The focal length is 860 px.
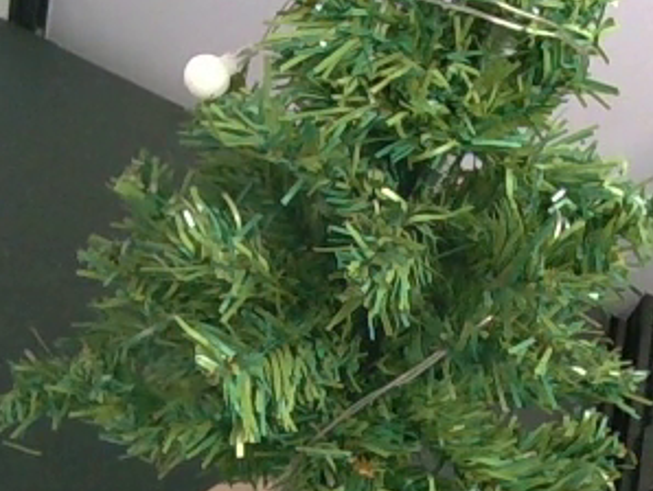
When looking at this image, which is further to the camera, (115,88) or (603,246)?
(115,88)

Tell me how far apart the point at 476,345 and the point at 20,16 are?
0.83 metres

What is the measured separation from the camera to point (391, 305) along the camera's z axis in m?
0.26

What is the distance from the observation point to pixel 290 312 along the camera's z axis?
0.28m

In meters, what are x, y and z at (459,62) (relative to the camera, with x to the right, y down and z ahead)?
(0.042, -0.057, 0.268)

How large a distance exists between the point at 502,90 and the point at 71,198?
1.700ft

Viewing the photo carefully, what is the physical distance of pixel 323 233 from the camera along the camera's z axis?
293mm

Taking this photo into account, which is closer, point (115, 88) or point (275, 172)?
point (275, 172)

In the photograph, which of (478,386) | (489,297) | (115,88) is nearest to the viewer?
(489,297)

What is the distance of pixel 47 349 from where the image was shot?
1.945 ft

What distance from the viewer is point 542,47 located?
0.27 m

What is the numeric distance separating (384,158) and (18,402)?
16.0 centimetres

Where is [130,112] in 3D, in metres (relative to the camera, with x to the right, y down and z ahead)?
(-0.187, -0.127, 0.851)

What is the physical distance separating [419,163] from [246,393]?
95mm

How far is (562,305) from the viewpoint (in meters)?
0.26

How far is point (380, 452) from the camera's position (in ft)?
0.93

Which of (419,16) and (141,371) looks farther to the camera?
(141,371)

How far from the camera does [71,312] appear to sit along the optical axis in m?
0.63

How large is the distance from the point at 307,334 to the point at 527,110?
103 millimetres

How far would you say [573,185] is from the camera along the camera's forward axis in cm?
28.4

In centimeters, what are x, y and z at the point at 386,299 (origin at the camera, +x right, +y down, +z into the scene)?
(1.8, 1.6, 25.3)

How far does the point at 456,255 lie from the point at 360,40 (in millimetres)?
74

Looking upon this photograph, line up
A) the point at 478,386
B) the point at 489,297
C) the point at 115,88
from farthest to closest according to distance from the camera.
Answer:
the point at 115,88
the point at 478,386
the point at 489,297
